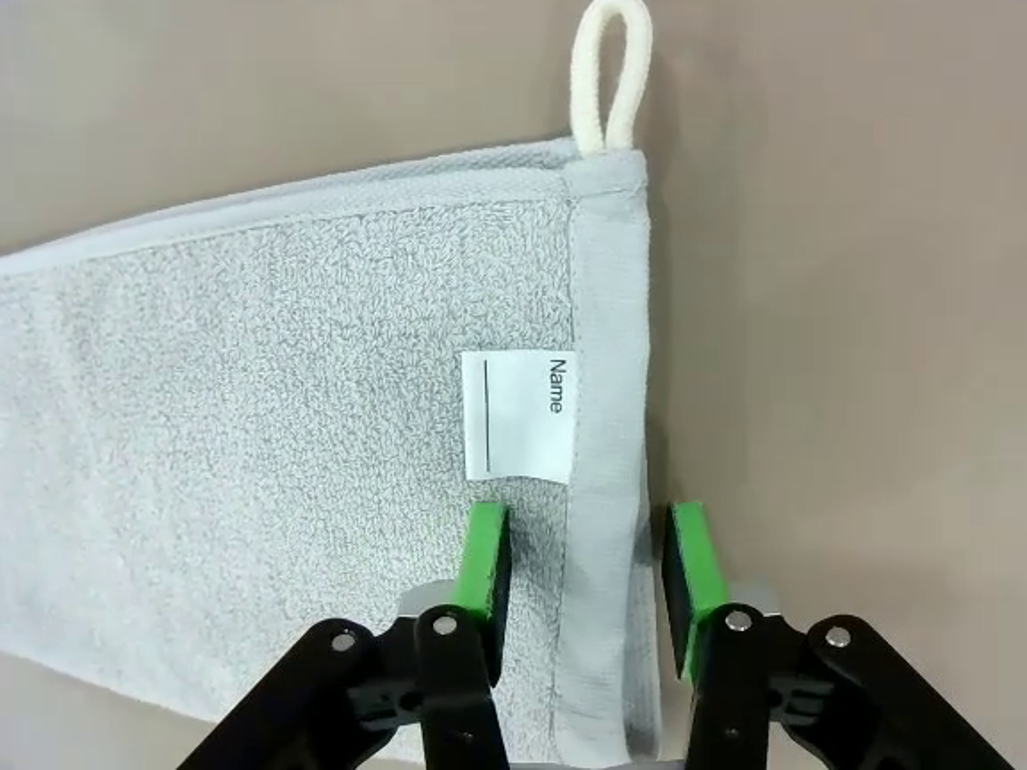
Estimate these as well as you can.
**Is the small white tag at <521, 394> more than 0.05 meters in width? Answer yes or no.**
No.

